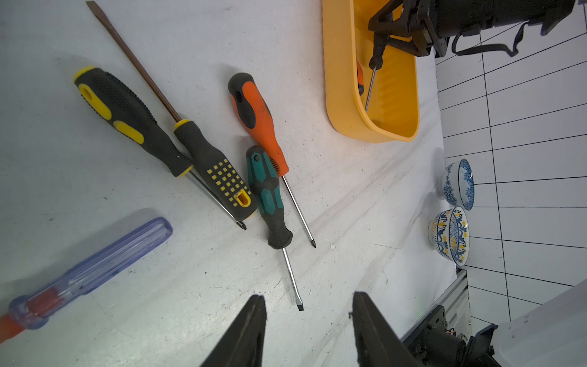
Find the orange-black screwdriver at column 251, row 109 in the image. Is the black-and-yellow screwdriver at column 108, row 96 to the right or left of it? Left.
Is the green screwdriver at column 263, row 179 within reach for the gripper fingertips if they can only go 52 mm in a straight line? No.
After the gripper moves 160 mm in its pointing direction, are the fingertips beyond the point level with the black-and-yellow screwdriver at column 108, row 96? Yes.
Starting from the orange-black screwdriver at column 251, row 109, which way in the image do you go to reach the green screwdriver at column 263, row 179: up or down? Down.
